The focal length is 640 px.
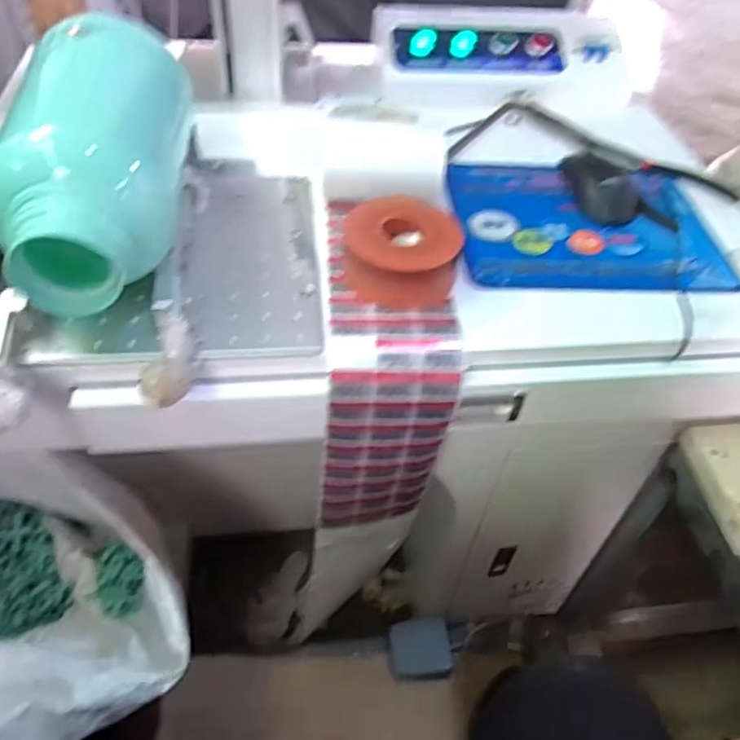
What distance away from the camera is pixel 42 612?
0.871 m

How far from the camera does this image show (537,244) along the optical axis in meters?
0.608

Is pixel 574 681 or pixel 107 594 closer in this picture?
pixel 574 681

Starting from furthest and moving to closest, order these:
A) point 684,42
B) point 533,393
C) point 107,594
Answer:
point 684,42 > point 107,594 > point 533,393

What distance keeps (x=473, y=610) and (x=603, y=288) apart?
1.777 ft

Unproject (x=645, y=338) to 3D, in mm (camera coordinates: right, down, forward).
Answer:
(226, -26, 528)

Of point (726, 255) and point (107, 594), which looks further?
point (107, 594)

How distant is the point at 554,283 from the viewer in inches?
22.44

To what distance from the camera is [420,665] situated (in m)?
0.881

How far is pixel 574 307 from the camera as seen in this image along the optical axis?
546mm

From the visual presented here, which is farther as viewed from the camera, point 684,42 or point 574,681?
point 684,42

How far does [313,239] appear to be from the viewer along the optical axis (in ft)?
1.945

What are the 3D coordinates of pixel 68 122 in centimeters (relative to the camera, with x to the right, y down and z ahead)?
(-20.9, -17.1, 44.5)

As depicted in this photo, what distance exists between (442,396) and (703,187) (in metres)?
0.406

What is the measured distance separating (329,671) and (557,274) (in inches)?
24.11

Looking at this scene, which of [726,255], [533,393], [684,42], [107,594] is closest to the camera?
[533,393]

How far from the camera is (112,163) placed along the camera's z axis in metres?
0.448

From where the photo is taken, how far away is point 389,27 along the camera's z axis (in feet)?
2.631

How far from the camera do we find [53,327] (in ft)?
1.603

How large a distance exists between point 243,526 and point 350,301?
0.683 m

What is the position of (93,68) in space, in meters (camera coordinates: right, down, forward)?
(-0.206, -0.225, 0.479)

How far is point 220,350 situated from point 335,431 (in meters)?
0.118

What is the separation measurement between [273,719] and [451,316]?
61.7 centimetres
